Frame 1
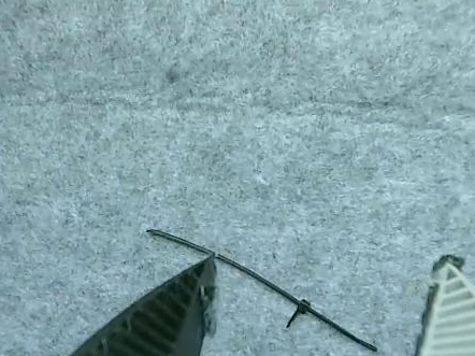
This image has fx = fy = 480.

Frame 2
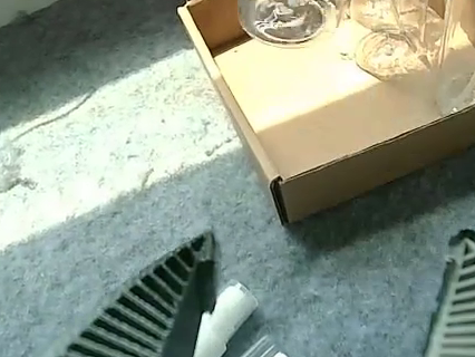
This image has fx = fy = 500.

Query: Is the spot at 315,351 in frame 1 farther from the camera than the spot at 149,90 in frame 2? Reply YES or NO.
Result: NO
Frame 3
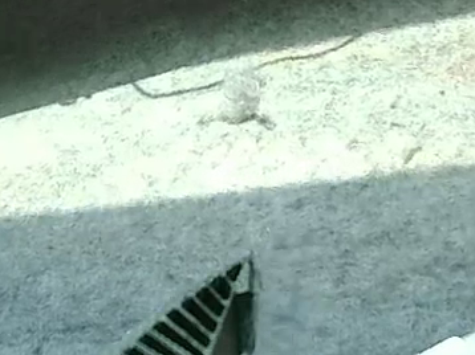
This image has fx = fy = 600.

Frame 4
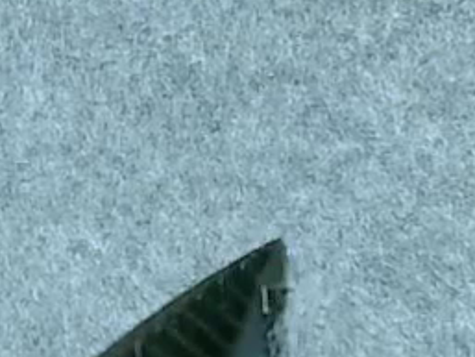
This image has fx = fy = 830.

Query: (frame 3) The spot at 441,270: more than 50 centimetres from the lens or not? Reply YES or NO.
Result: NO
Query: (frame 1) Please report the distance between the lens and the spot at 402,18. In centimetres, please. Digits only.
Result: 18.2
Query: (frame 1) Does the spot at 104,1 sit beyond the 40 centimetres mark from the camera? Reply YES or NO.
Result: NO
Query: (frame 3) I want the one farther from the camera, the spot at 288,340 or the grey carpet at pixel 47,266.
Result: grey carpet at pixel 47,266
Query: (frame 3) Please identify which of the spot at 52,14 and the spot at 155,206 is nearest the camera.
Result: spot at 155,206
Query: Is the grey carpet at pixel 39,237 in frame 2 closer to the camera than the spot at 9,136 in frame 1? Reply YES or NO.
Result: NO
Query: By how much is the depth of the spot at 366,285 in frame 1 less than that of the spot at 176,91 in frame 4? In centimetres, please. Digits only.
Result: 4.8
